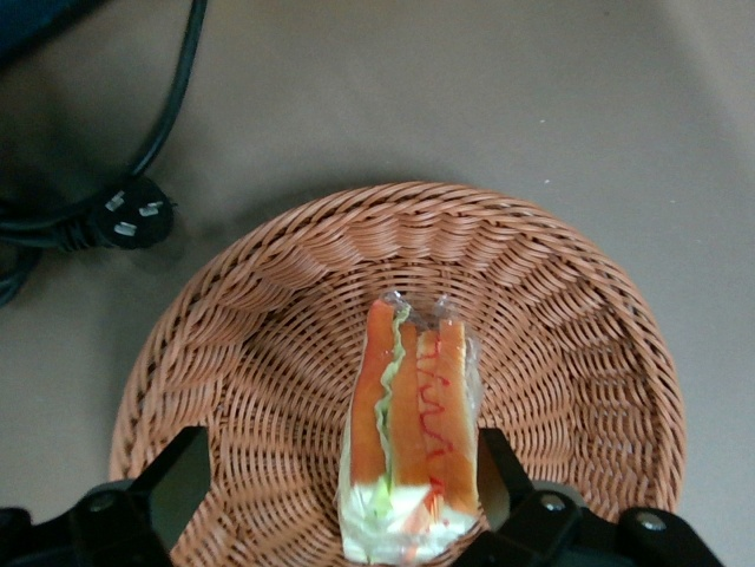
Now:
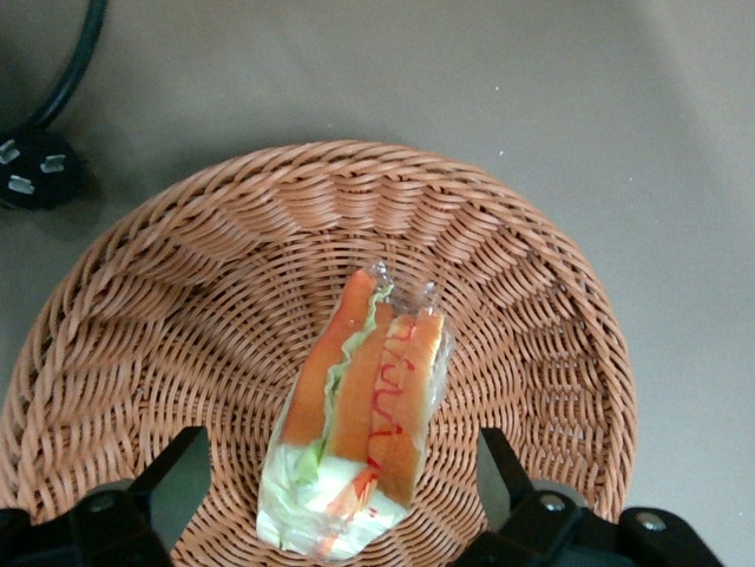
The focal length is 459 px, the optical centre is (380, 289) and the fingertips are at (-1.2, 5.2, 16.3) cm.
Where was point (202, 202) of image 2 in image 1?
[284, 242]
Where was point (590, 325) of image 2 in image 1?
[638, 345]
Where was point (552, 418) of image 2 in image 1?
[601, 432]
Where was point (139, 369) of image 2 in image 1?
[220, 388]
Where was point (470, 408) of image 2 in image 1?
[521, 422]
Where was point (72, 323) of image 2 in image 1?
[174, 349]
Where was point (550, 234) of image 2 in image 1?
[599, 261]
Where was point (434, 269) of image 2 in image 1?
[486, 293]
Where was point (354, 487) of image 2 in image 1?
[424, 504]
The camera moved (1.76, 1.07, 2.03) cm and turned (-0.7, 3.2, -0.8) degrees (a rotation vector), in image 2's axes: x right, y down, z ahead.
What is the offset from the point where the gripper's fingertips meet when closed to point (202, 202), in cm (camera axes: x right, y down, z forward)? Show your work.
Same point in image 1: (284, 242)
Lens distortion: small
With the camera's turn undone = (284, 242) rotated by (0.7, -3.2, 0.8) degrees = (257, 234)
Shift in x = 257 - 202 = 55 px
Pixels from centre = 257 - 380 = -123 px
Depth = (focal length * move right - pixels from centre * move ahead) / shift = (459 * 1.76 - (-123) * 2.03) / 55 = (807.84 - (-249.69)) / 55 = 1057.53 / 55 = 19.2 cm
Right of the camera = (x - centre x) * depth / focal length = (202 - 380) * 19.2 / 459 = -7.4 cm
Down from the camera = (y - centre y) * depth / focal length = (202 - 289) * 19.2 / 459 = -3.6 cm
Offset = (right, down, depth) - fingertips = (-7.4, -3.6, 19.2) - (-1.2, 5.2, 16.3) = (-6.2, -8.8, 2.9) cm
Between the fingers? no
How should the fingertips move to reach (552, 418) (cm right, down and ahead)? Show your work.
Same point in image 1: (601, 432)
Lens distortion: small
With the camera's turn undone = (601, 432) rotated by (0.7, -3.2, 0.8) degrees = (568, 425)
Shift in x = 568 - 552 = 16 px
Pixels from centre = 568 - 380 = 188 px
Depth = (focal length * move right - pixels from centre * move ahead) / shift = (459 * 1.76 - 188 * 2.03) / 16 = (807.84 - 381.64) / 16 = 426.2 / 16 = 26.6 cm
Right of the camera = (x - centre x) * depth / focal length = (552 - 380) * 26.6 / 459 = 10.0 cm
Down from the camera = (y - centre y) * depth / focal length = (418 - 289) * 26.6 / 459 = 7.5 cm
Offset = (right, down, depth) - fingertips = (10.0, 7.5, 26.6) - (-1.2, 5.2, 16.3) = (11.2, 2.3, 10.3) cm
Between the fingers? no
